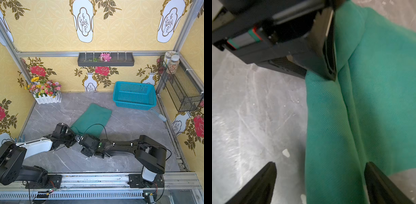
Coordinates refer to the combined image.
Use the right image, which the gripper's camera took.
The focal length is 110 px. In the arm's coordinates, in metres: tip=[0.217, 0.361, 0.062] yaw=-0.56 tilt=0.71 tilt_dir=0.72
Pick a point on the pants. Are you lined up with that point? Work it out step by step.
Pants: at (399, 106)
Going straight down, the gripper lands at: (315, 164)
Gap right in the picture ~ 0.128 m
Gap up in the picture ~ 0.060 m
Picture right, in the arm's axes = (cos(yaw), sin(yaw)) = (cos(-0.56), sin(-0.56)) = (0.847, -0.531)
Picture up, in the arm's axes = (-sin(yaw), cos(yaw)) = (0.531, 0.847)
Move = gap right * picture right + gap up * picture up = 0.128 * (0.847, -0.531) + 0.060 * (0.531, 0.847) = (0.140, -0.017) m
New position = tip + move = (0.217, 0.361) + (0.140, -0.017) = (0.357, 0.344) m
Distance to move = sqrt(0.140**2 + (-0.017)**2) = 0.141 m
Lined up (within 0.02 m)? 0.141 >= 0.02, so no
